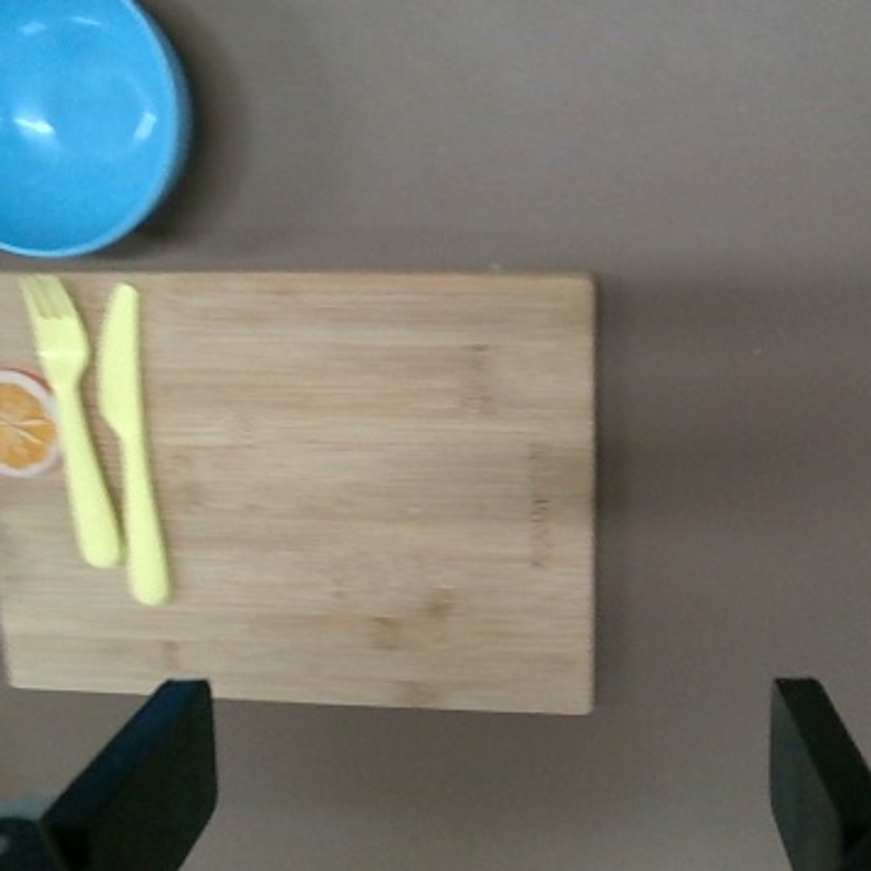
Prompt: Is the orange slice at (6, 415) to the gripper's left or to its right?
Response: left

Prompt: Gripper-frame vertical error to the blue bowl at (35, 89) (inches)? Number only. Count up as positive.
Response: +6.2

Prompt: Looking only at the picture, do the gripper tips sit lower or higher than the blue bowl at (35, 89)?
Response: lower

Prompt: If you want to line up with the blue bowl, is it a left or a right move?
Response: left

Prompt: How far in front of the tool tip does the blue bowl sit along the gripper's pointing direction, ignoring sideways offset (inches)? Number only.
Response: 11.9

